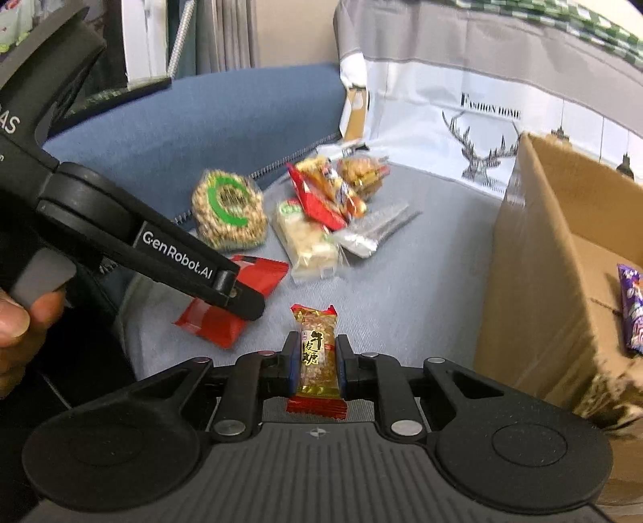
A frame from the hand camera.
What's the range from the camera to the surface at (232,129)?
30.1 cm.
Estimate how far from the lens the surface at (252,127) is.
32.6 cm.
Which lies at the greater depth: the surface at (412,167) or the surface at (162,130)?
The surface at (412,167).
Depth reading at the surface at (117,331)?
20.8 cm.
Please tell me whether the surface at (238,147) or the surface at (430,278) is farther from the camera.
The surface at (238,147).
